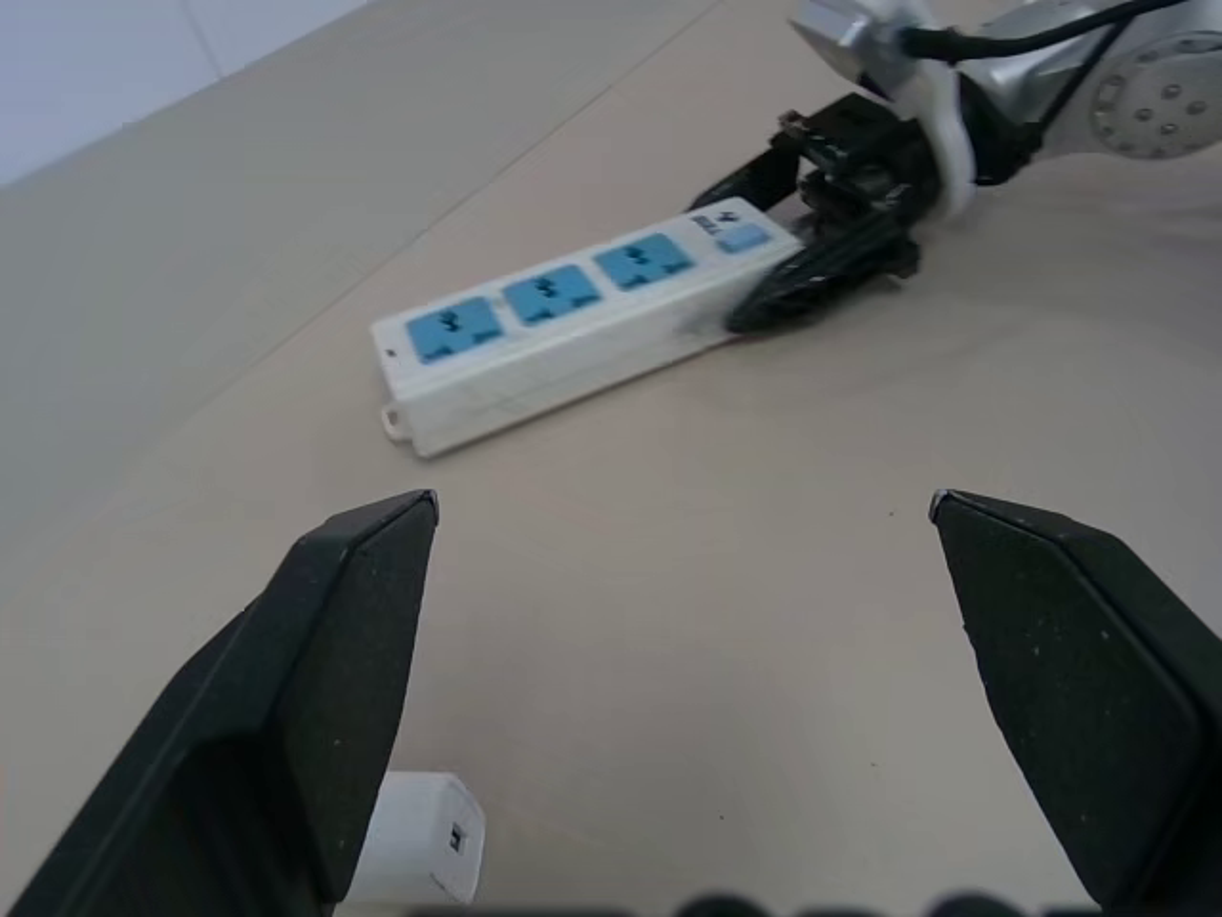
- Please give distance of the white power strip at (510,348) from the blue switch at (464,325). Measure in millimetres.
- 27 millimetres
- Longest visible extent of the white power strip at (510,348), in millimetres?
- 167 millimetres
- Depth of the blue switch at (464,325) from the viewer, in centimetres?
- 30.1 centimetres
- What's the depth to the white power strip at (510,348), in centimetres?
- 28.7 centimetres
